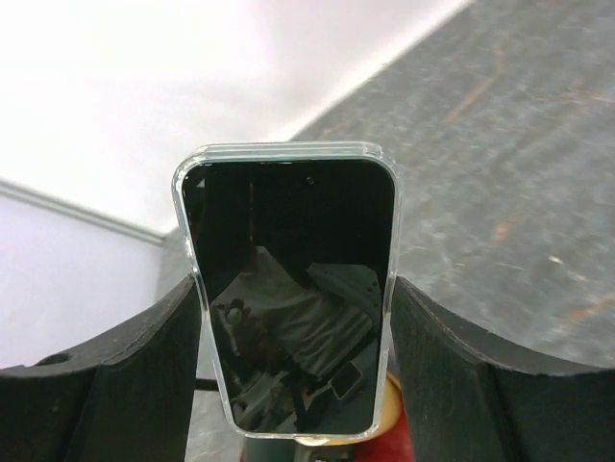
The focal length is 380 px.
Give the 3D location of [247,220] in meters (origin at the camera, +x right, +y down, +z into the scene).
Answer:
(-0.020, -0.004, 0.128)

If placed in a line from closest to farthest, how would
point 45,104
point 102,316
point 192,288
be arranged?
point 192,288, point 45,104, point 102,316

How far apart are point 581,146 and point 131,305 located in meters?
1.000

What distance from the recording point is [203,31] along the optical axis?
1.881 feet

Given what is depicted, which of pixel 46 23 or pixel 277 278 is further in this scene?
pixel 46 23

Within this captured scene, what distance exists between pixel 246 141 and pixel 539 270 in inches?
23.38

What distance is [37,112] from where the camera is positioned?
2.319ft

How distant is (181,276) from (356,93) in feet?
1.857

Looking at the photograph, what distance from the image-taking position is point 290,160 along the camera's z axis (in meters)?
0.116

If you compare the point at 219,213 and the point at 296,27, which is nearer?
the point at 219,213

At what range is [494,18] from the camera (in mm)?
461

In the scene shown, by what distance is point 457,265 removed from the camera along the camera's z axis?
391 mm

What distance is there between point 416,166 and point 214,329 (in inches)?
15.20

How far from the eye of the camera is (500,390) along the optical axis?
2.31 inches

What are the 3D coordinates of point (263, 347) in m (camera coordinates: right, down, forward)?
(-0.018, 0.049, 0.160)

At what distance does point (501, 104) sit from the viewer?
0.416 metres

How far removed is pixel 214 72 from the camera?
25.06 inches

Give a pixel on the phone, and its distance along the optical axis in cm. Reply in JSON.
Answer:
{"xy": [288, 298], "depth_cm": 14.5}
